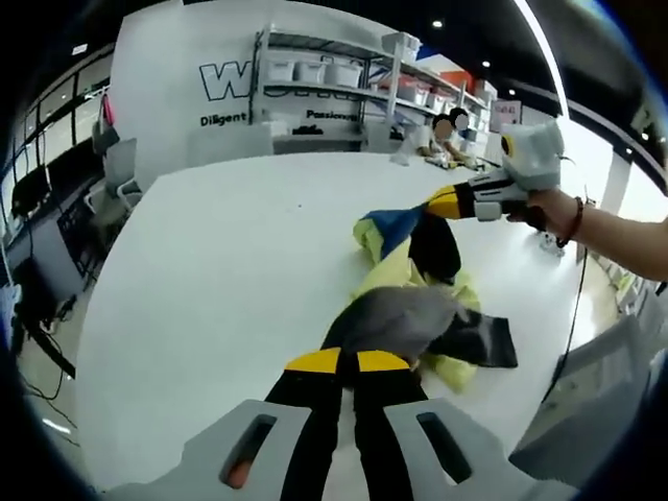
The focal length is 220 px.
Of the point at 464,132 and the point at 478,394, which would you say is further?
the point at 464,132

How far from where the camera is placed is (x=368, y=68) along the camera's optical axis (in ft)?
7.610

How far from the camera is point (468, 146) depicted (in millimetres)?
3591

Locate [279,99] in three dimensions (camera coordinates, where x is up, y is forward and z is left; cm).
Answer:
(177.5, 209.8, 70.5)

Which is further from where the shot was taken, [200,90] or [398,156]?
[200,90]

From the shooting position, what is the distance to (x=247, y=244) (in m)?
0.364

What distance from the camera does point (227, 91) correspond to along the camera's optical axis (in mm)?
1726

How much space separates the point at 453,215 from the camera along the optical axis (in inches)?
9.19

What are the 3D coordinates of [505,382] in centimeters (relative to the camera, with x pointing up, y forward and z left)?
(-16.9, 18.4, -21.3)

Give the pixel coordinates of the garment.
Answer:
[402,314]

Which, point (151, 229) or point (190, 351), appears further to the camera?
point (151, 229)

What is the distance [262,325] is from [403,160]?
1.053 metres

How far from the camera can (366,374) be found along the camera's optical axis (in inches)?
3.19

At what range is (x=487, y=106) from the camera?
3002 millimetres

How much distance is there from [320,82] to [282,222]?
6.976 feet

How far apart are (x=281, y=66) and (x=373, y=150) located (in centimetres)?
126.2

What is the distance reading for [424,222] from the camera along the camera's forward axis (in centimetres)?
27.0

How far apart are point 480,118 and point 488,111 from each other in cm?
31.5
